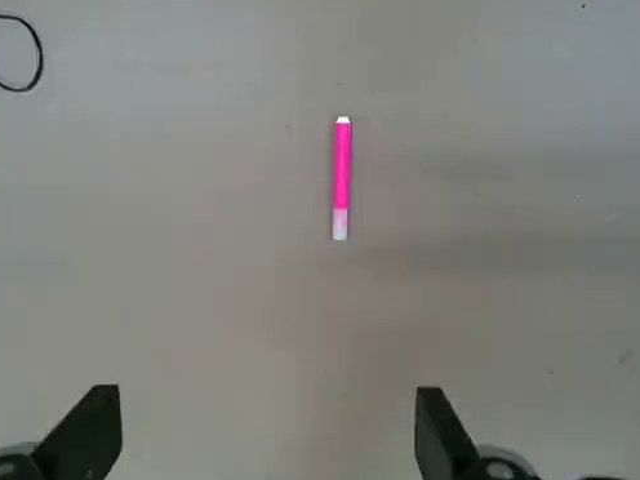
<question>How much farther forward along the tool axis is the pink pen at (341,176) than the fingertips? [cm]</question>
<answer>Approx. 39.9 centimeters</answer>
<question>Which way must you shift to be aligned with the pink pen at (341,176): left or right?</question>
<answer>Right</answer>
